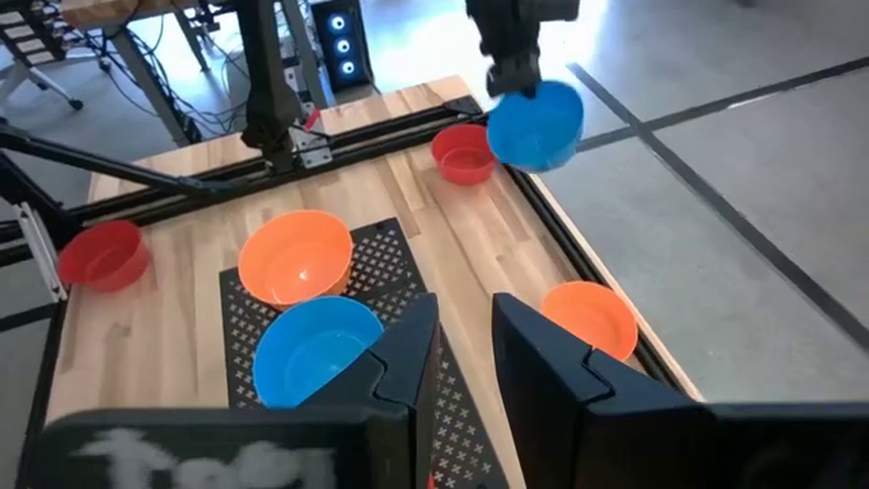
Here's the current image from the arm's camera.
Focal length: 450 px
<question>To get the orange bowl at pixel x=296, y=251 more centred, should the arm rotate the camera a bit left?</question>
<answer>yes</answer>
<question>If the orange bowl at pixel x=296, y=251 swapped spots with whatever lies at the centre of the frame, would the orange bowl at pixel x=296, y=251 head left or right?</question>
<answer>right</answer>
